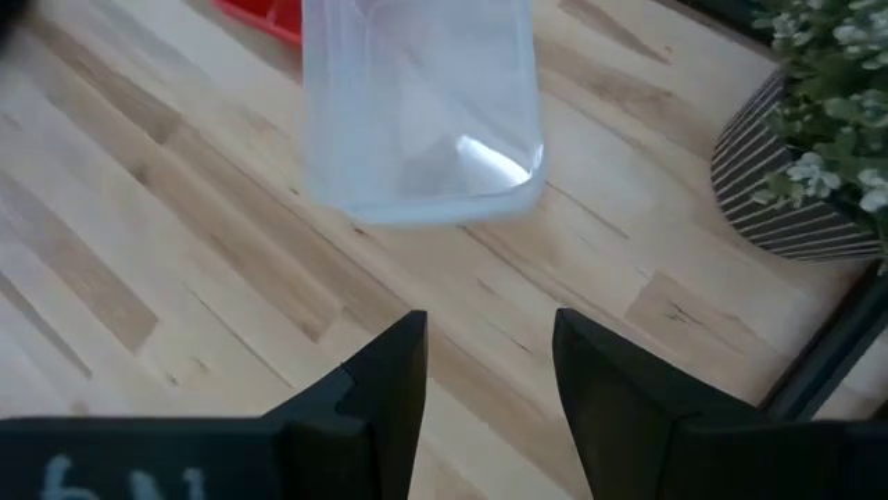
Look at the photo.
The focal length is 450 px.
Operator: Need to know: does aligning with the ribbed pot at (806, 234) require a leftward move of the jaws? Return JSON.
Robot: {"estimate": false}
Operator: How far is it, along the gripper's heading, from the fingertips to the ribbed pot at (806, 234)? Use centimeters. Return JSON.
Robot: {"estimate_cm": 15}
